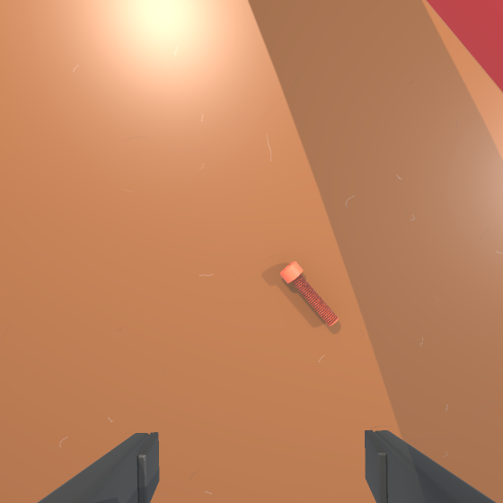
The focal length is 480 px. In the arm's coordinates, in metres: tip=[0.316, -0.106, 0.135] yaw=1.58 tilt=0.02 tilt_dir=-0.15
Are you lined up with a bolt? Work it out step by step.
Bolt: at (308, 292)
Spot straight below the gripper: (260, 341)
Gap right in the picture: about 0.029 m
Gap up in the picture: about 0.032 m
Picture right, in the arm's axes = (cos(yaw), sin(yaw)) = (cos(1.58), sin(1.58)) = (-0.009, 1.000)
Picture up, in the arm's axes = (-sin(yaw), cos(yaw)) = (-1.000, -0.009)
Move = gap right * picture right + gap up * picture up = 0.029 * (-0.009, 1.000) + 0.032 * (-1.000, -0.009) = (-0.032, 0.029) m
New position = tip + move = (0.316, -0.106) + (-0.032, 0.029) = (0.284, -0.077) m
Length of the move = sqrt((-0.032)^2 + 0.029^2) = 0.043 m
Lined up (within 0.02 m)? 0.043 >= 0.02, so no
